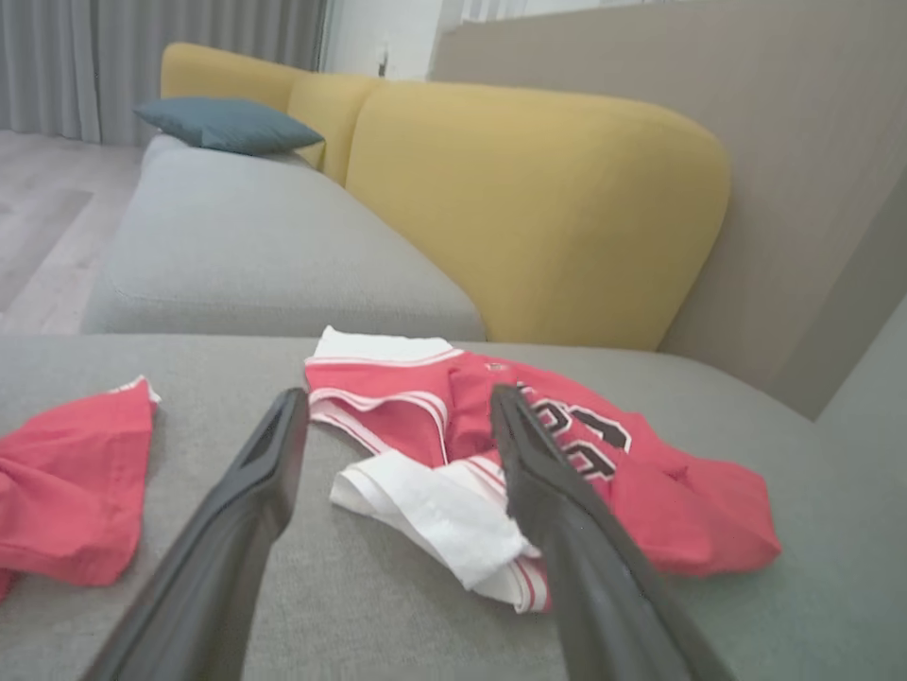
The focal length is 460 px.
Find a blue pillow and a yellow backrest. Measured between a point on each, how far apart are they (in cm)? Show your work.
Blue pillow: at (238, 126), depth ≈ 149.3 cm
Yellow backrest: at (553, 190), depth ≈ 67.4 cm
Difference in the image plane ≈ 90.7 cm
Depth difference = 149.3 - 67.4 = 81.9 cm
Distance = √(difference in the image plane² + depth difference²) = √(90.7² + 81.9²) = 122.2 cm
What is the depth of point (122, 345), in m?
0.38
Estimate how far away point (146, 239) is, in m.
0.65
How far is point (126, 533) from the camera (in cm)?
20.0
